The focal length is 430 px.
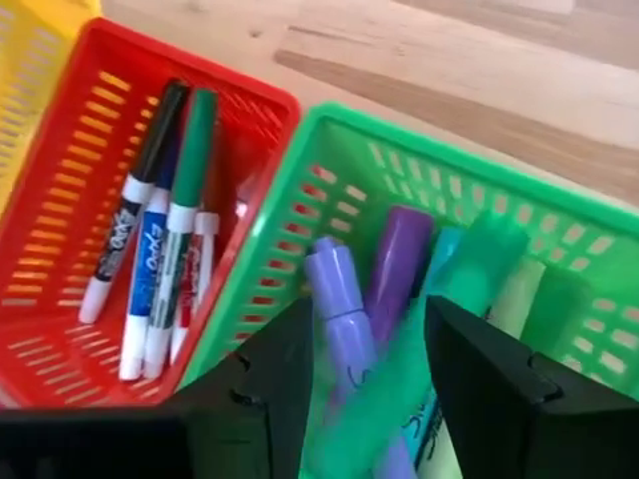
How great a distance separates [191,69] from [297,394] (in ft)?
0.421

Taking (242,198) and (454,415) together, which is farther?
(242,198)

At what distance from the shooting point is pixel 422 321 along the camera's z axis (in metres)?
0.129

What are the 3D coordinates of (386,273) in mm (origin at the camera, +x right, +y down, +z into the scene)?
(23, 11, 146)

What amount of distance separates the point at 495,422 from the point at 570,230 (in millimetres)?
67

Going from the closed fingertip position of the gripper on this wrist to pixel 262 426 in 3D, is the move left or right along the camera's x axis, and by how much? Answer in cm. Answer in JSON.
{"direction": "left", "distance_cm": 2.1}

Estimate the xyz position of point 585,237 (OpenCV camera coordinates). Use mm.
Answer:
(71, -1, 113)

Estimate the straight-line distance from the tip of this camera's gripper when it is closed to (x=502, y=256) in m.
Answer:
0.050

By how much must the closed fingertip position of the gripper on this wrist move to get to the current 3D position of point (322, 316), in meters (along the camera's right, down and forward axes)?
(-0.013, 0.006, 0.031)

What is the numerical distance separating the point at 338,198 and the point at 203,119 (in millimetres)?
62

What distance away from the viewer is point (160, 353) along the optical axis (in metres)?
0.199

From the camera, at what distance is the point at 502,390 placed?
6.6 centimetres

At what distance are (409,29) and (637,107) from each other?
0.093m

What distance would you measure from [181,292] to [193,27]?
0.144 metres

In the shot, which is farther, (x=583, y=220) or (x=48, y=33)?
(x=48, y=33)

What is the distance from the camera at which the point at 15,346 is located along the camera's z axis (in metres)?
0.195

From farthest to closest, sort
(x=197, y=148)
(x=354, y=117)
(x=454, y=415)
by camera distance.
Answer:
(x=197, y=148) → (x=354, y=117) → (x=454, y=415)

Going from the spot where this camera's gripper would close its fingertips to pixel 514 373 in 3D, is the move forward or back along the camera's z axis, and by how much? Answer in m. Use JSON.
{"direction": "back", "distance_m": 0.044}

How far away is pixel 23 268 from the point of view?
20.0 cm

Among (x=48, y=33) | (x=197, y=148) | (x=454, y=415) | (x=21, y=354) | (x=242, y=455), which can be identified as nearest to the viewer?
(x=242, y=455)

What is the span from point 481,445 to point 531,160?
0.393 ft

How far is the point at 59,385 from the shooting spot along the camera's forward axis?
185 millimetres

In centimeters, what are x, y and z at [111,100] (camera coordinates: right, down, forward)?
(-9.4, -6.3, 19.7)

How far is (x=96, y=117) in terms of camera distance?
0.196m

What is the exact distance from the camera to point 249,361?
0.071 m

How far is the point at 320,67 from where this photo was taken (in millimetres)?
201

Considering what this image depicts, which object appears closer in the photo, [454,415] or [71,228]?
[454,415]
